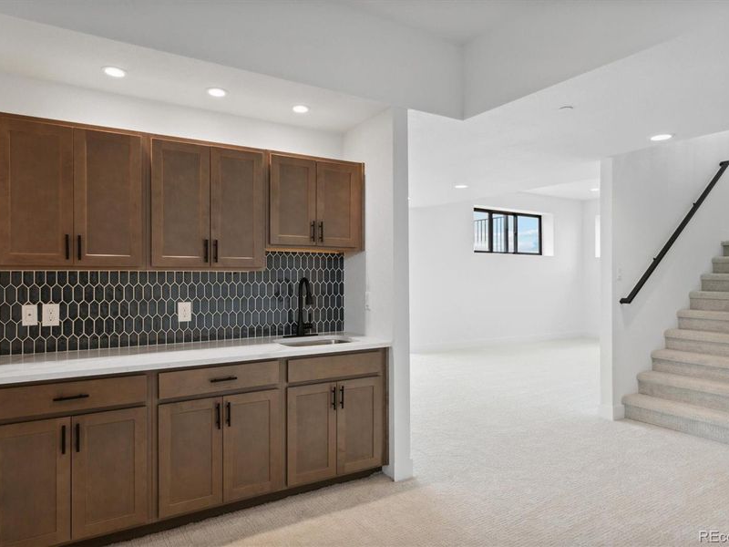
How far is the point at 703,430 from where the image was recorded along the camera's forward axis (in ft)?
12.8

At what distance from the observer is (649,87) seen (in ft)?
9.39

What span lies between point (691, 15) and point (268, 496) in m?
3.27

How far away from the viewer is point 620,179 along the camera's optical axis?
453cm

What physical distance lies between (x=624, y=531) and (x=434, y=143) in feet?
9.86

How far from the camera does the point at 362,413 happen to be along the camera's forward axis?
3092 millimetres

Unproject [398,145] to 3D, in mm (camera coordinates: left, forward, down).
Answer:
(-223, 3183, -829)

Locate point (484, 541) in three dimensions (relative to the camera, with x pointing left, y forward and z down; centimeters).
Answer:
(-59, 241, 132)

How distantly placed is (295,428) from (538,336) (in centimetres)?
738

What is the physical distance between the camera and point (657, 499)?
285 cm

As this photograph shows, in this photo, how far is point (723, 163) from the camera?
17.3ft

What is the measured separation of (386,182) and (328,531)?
6.77ft

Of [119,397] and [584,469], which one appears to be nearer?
[119,397]

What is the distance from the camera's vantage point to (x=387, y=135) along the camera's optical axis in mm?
3207

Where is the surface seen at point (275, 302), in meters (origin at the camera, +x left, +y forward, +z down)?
(0.62, 3.46, 0.20)

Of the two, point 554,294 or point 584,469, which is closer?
point 584,469

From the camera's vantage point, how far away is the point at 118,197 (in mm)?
2648

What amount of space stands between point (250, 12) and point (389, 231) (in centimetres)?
147

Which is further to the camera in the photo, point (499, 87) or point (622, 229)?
point (622, 229)

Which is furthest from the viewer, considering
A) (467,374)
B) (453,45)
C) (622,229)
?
(467,374)

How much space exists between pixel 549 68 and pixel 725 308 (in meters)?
3.51

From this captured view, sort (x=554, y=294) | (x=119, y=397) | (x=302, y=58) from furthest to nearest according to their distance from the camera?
(x=554, y=294), (x=302, y=58), (x=119, y=397)

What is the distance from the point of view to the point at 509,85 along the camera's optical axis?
10.1 feet
